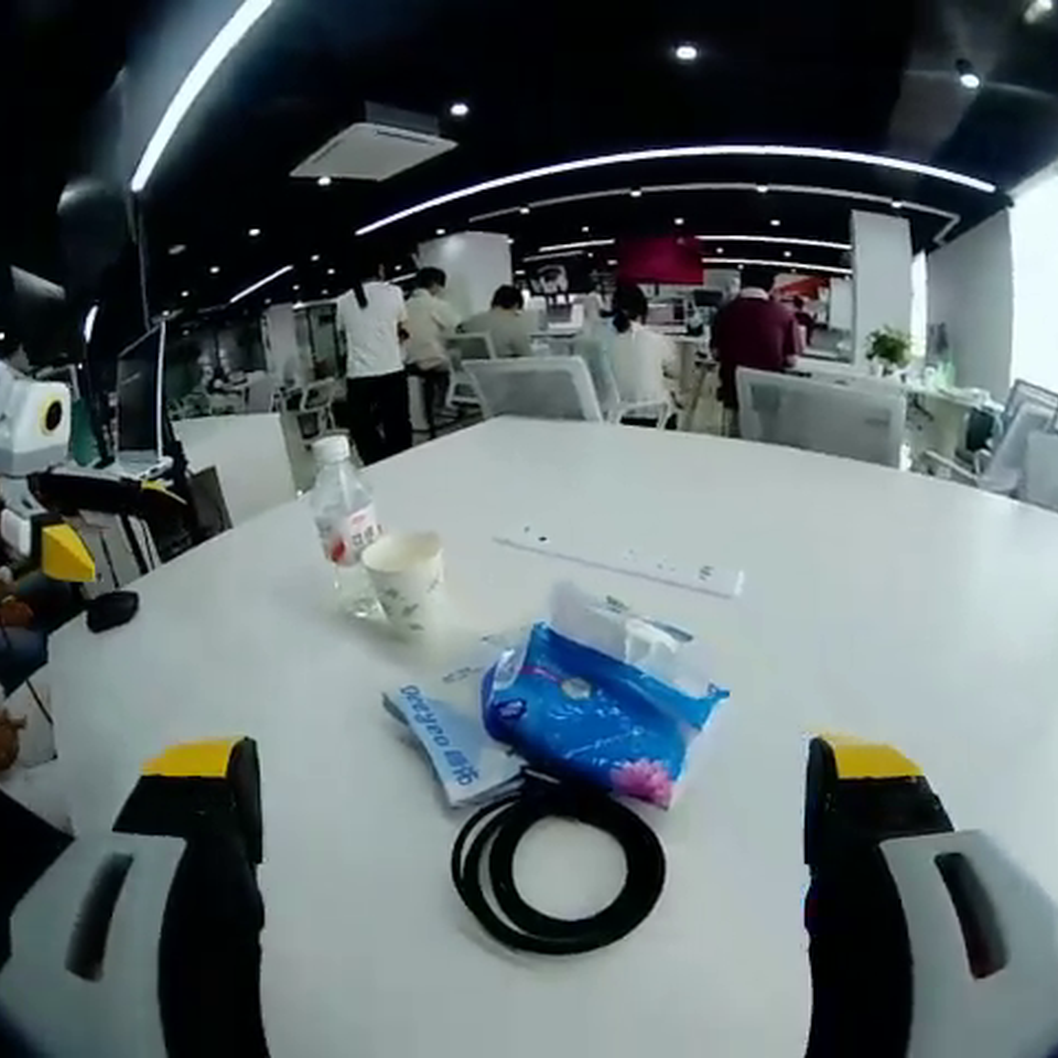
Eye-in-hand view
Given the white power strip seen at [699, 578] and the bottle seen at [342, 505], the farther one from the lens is the white power strip.
